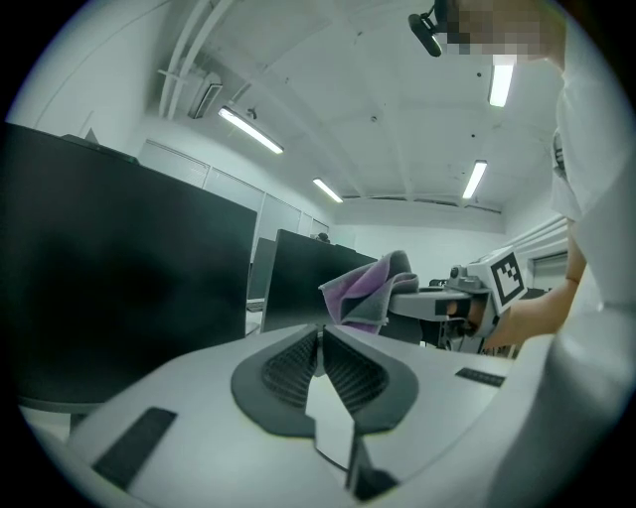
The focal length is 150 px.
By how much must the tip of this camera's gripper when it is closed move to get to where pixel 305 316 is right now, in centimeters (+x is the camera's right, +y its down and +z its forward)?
(-5.2, 14.1, 32.6)

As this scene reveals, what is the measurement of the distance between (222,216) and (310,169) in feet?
14.41

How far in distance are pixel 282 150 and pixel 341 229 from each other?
3233 mm

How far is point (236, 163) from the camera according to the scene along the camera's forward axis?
7.742ft

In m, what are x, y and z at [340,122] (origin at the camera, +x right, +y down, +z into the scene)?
(0.370, -2.384, 2.222)

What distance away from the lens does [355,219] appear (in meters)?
4.82

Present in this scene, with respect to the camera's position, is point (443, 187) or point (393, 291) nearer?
point (393, 291)

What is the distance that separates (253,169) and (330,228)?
10.388 feet

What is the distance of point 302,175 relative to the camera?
148.62 inches

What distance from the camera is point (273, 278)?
0.36 metres

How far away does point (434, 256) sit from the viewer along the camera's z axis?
339.5 cm

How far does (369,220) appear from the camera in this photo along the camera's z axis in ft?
15.03

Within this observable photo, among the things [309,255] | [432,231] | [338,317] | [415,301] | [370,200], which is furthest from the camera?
[370,200]

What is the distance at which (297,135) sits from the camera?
2712 millimetres

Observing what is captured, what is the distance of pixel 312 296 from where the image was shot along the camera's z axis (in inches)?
17.65

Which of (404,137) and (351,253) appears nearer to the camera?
(351,253)

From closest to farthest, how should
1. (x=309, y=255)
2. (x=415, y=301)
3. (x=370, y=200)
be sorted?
(x=415, y=301) < (x=309, y=255) < (x=370, y=200)

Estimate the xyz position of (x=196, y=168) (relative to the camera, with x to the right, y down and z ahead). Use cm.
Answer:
(-200.5, -137.2, 182.9)

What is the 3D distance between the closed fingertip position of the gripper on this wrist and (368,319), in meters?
0.08

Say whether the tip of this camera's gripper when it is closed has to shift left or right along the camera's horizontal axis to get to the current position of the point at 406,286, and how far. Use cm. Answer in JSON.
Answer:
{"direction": "right", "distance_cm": 10.6}

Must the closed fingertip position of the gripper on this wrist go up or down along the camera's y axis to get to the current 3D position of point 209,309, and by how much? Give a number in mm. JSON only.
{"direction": "down", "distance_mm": 35}

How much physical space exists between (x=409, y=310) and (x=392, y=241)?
4402 millimetres

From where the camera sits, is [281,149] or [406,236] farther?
[406,236]

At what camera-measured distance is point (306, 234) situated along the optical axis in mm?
4184

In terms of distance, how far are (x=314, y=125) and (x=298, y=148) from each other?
35.10 inches

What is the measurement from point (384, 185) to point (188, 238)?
474.8cm

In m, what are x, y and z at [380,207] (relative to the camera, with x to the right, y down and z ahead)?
(1.910, -1.427, 4.486)
